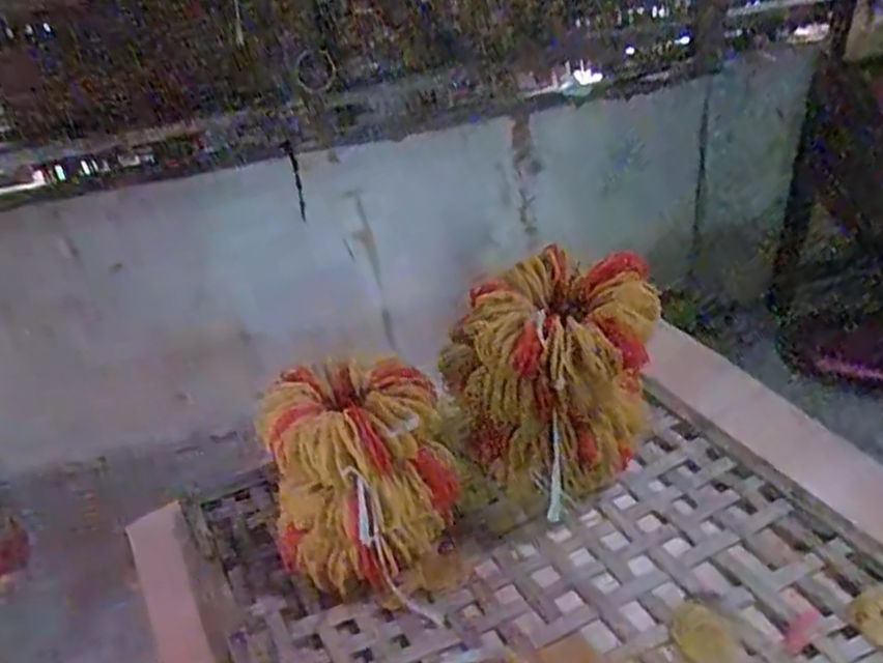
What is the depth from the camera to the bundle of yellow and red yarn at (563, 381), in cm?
79.3
